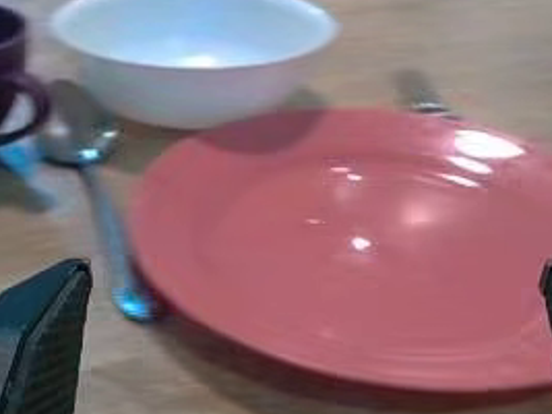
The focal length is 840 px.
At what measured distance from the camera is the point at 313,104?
48.8 centimetres

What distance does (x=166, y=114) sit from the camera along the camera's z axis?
1.407ft

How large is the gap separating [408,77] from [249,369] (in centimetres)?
29.8

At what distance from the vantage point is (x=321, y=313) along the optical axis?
305 mm

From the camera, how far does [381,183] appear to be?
395mm

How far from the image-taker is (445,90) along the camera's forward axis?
1.704ft

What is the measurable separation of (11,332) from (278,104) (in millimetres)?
361

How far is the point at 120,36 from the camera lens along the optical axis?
1.644 ft

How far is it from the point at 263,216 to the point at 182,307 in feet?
0.27

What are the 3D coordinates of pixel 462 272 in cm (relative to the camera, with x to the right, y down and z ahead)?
(7.3, 2.5, 33.7)

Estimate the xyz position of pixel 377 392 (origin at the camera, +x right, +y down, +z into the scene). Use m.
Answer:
(0.034, 0.062, 0.286)

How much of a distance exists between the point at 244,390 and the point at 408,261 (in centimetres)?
9.6

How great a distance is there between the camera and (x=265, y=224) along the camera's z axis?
35.4cm

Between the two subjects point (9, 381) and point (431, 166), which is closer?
point (9, 381)

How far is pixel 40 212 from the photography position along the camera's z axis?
0.37m

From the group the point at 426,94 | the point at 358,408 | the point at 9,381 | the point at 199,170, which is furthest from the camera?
the point at 426,94

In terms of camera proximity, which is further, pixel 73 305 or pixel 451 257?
pixel 451 257
